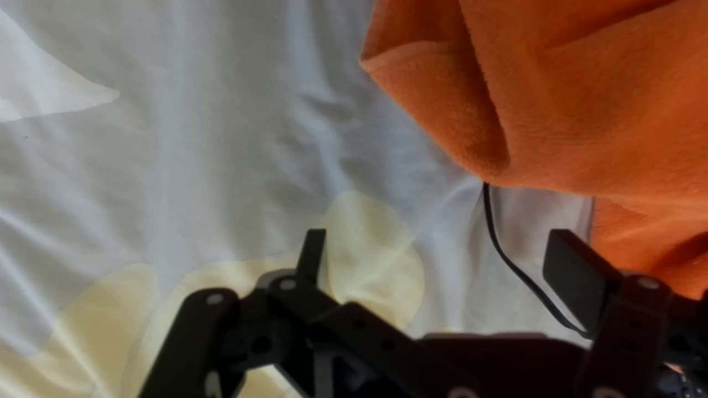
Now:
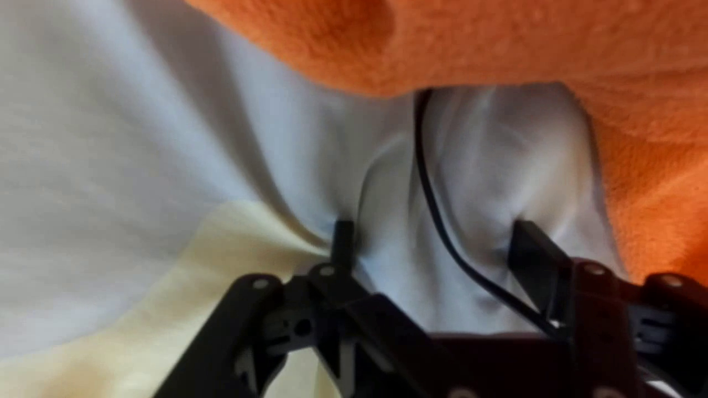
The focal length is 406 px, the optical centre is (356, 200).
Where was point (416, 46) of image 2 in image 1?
[516, 175]
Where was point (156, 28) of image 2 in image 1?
[351, 87]
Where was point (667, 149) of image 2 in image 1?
[633, 214]
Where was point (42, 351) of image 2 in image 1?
[259, 259]
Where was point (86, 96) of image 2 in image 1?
[304, 121]
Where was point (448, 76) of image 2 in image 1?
[526, 185]
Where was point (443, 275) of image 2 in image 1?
[482, 258]
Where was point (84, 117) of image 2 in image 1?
[302, 133]
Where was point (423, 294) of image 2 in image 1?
[468, 267]
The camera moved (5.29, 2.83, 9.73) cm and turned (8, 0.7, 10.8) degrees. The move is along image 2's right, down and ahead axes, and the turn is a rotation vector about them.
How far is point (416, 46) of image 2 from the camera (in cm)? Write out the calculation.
In image 1: (516, 175)
Lens distortion: small
Without the rotation = (516, 175) rotated by (-8, -0.7, -10.8) degrees = (508, 203)
Shift in y = 203 - 46 = 157 px
Pixels from centre = 203 - 200 = 3 px
Depth = (focal length * move down - pixels from centre * move ahead) / shift = (406 * 2.83 - 3 * 9.73) / 157 = (1148.98 - 29.19) / 157 = 1119.79 / 157 = 7.1 cm
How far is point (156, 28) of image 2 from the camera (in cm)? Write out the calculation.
In image 1: (351, 87)
Lens distortion: small
Without the rotation = (351, 87) rotated by (-8, -0.7, -10.8) degrees = (331, 149)
Shift in x = 331 - 156 = 175 px
Pixels from centre = 331 - 356 = -25 px
Depth = (focal length * move right - pixels from centre * move ahead) / shift = (406 * 5.29 - (-25) * 9.73) / 175 = (2147.74 - (-243.25)) / 175 = 2390.99 / 175 = 13.7 cm
